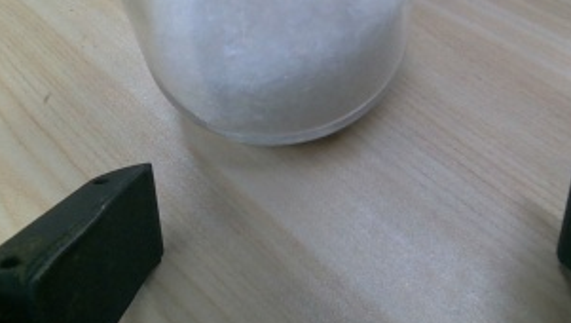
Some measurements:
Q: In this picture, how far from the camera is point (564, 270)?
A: 11 cm
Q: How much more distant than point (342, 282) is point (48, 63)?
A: 4 cm
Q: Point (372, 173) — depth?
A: 12 cm
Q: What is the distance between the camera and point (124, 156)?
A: 13 cm
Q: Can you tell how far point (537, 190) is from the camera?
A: 12 cm
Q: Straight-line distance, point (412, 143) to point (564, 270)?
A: 5 cm
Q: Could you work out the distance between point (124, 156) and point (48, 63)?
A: 5 cm
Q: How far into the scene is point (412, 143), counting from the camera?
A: 13 cm
